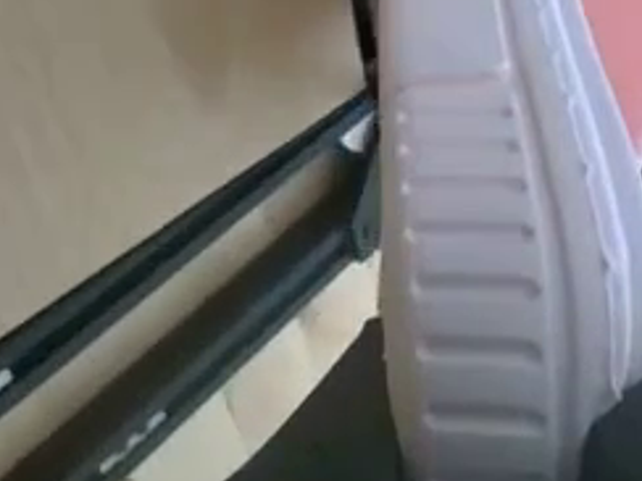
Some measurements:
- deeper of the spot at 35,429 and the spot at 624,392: the spot at 35,429
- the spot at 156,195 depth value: 23 cm
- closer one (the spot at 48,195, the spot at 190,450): the spot at 48,195
